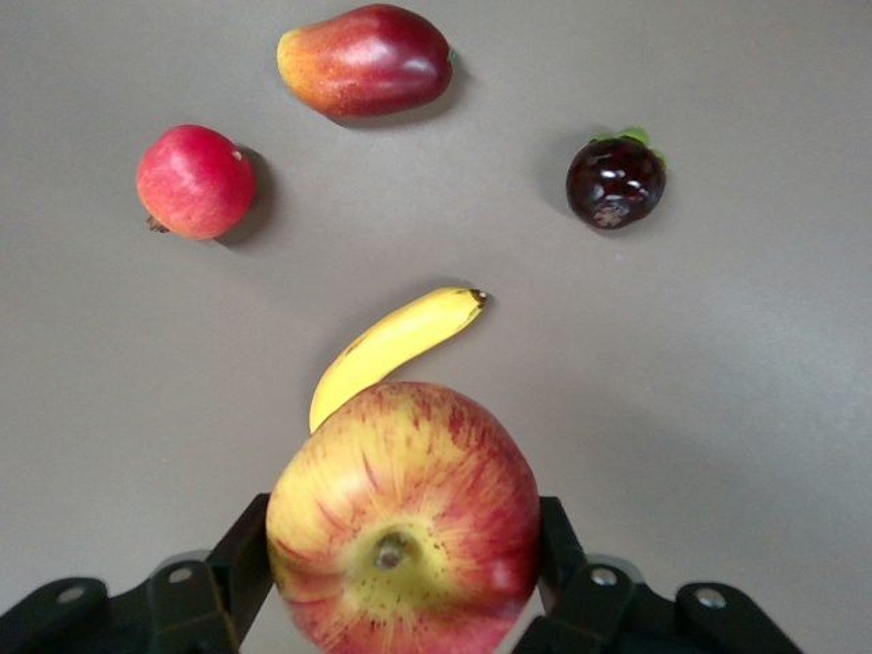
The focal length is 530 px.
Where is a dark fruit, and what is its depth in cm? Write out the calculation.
Position in the image: (613, 181)
Endpoints: (581, 150), (646, 215)
Apparent size = sqrt((646 - 581)**2 + (215 - 150)**2) = 92 px
True size ~ 5.9 cm
Distance from the camera = focal length * true size / apparent size = 530 * 5.9 / 92 = 34.0 cm
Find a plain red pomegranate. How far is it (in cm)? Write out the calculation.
Position in the image: (195, 181)
Endpoints: (181, 236), (210, 128)
Apparent size = sqrt((210 - 181)**2 + (236 - 128)**2) = 112 px
True size ~ 7.8 cm
Distance from the camera = focal length * true size / apparent size = 530 * 7.8 / 112 = 36.9 cm
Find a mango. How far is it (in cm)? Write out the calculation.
Position in the image: (365, 57)
Endpoints: (291, 90), (444, 38)
Apparent size = sqrt((444 - 291)**2 + (90 - 38)**2) = 162 px
True size ~ 11.1 cm
Distance from the camera = focal length * true size / apparent size = 530 * 11.1 / 162 = 36.3 cm
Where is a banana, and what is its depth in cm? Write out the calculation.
Position in the image: (397, 348)
Endpoints: (312, 399), (474, 289)
Apparent size = sqrt((474 - 312)**2 + (399 - 289)**2) = 196 px
True size ~ 15.1 cm
Distance from the camera = focal length * true size / apparent size = 530 * 15.1 / 196 = 40.8 cm
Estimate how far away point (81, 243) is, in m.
0.454
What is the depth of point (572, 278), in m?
0.390
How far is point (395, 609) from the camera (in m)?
0.126
